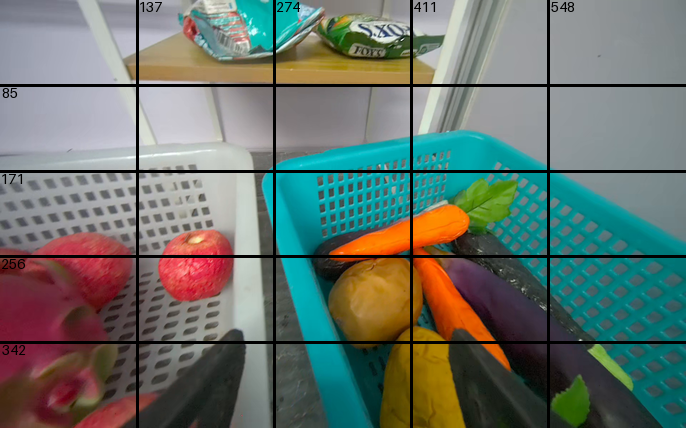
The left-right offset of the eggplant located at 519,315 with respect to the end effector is 0.123 meters to the right.
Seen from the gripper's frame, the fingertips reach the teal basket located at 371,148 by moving 0.026 meters to the right, 0.032 meters up and 0.159 meters forward.
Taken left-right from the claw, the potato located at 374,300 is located 0.022 meters to the right.
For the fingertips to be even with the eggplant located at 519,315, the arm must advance 0.055 meters.
